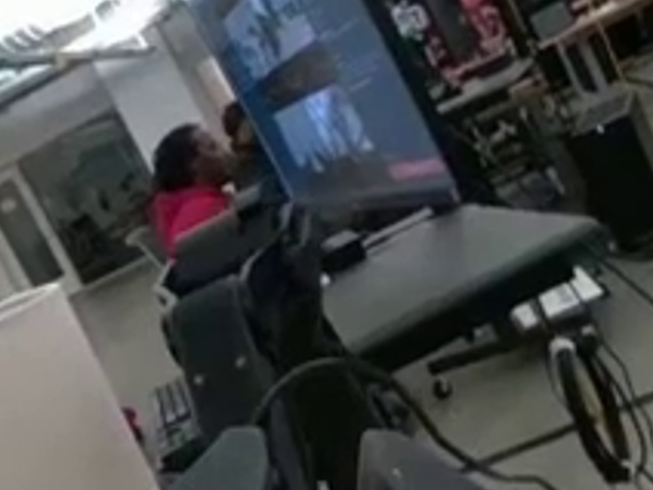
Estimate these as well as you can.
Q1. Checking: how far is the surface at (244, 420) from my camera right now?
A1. 1.6 feet

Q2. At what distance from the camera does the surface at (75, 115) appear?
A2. 17.0 feet

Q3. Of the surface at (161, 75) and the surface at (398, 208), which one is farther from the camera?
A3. The surface at (161, 75)

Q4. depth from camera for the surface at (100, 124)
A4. 17.1 feet

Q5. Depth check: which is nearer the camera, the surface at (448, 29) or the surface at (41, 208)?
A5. The surface at (448, 29)

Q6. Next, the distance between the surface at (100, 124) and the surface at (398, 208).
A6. 13.8 feet

